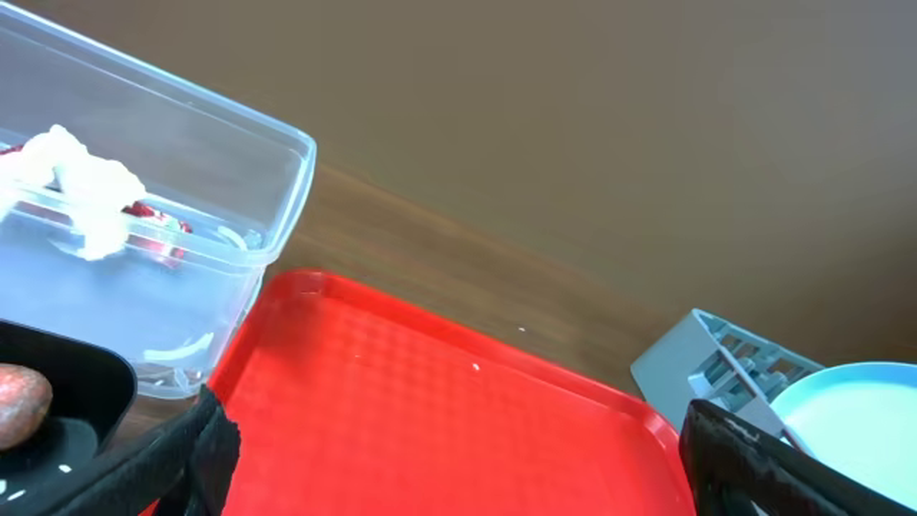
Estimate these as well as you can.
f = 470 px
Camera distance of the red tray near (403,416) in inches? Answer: ~12.7 inches
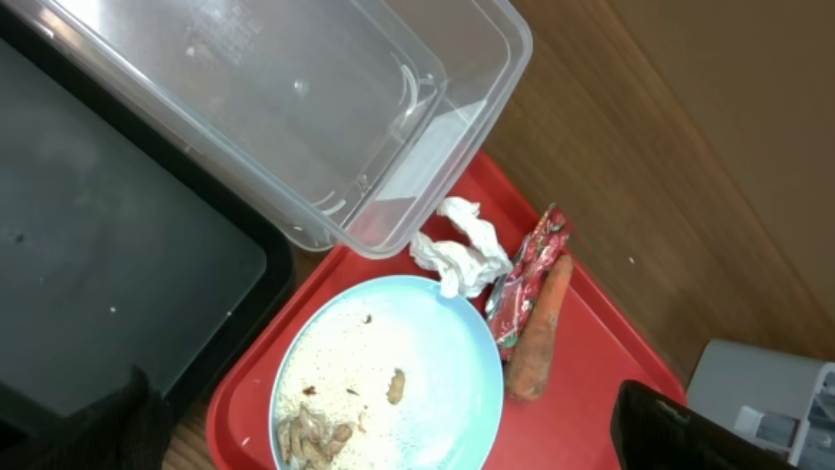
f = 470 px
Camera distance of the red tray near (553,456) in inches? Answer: ~16.5 inches
